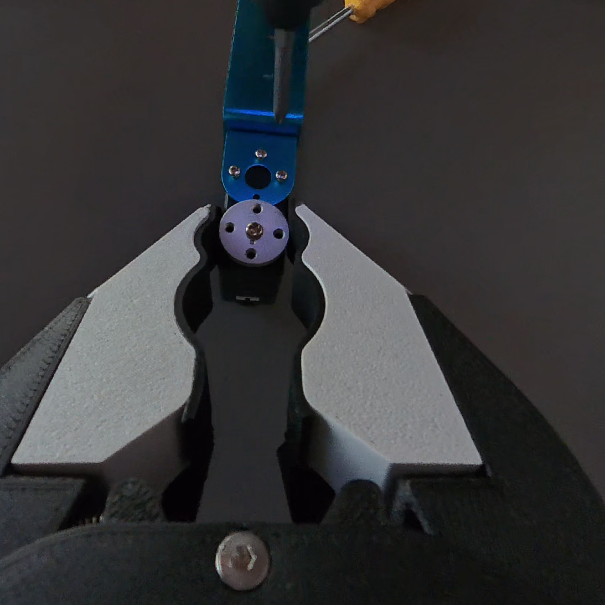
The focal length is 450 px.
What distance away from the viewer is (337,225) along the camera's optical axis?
0.186 meters

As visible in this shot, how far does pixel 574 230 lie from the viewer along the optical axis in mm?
201

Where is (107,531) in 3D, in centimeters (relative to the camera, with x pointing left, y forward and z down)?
(2.4, 5.4, 2.7)

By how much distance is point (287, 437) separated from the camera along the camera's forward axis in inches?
6.30

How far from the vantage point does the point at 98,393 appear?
7.3 cm

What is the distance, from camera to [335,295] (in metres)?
0.096

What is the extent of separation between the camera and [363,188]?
0.192 metres

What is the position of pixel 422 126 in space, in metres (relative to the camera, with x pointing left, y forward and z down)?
(-0.054, 0.204, -0.083)

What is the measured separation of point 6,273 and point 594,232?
0.242 metres

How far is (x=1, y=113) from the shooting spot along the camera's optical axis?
17.6 centimetres

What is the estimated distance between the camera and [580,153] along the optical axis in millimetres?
212

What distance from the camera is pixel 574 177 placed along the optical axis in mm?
208

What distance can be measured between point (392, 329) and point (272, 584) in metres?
0.050

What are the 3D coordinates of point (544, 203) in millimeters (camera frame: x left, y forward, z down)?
(-104, 203, -45)
